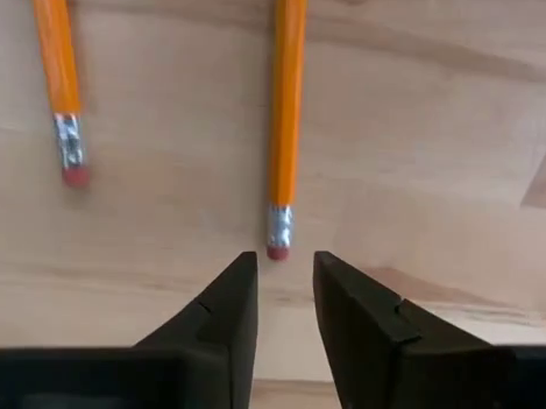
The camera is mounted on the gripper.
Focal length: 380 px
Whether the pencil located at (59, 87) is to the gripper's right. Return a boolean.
false

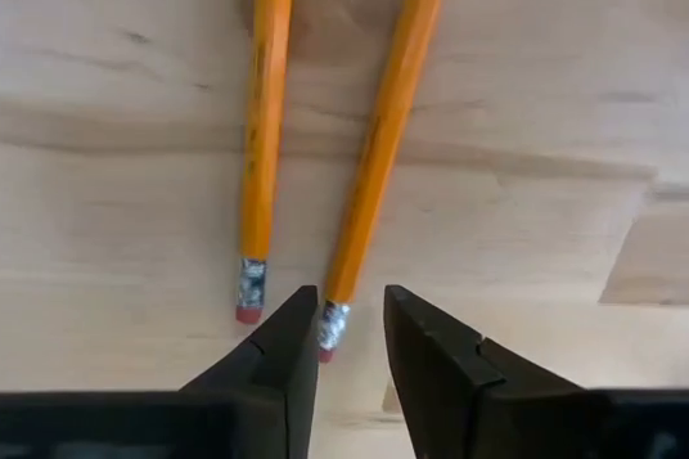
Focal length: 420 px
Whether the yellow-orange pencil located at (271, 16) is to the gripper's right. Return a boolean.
false

